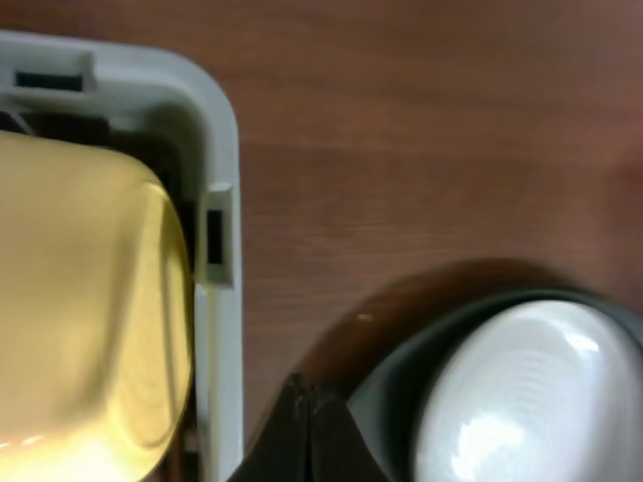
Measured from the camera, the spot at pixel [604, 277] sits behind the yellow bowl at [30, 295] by 22 cm.
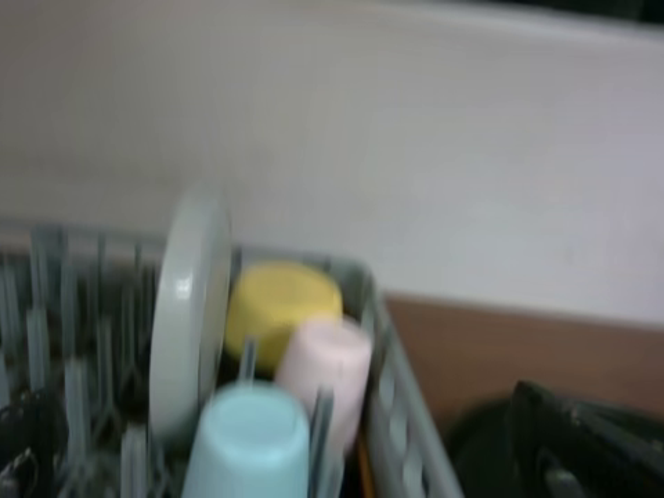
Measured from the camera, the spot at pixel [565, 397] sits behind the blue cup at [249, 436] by 28 cm.
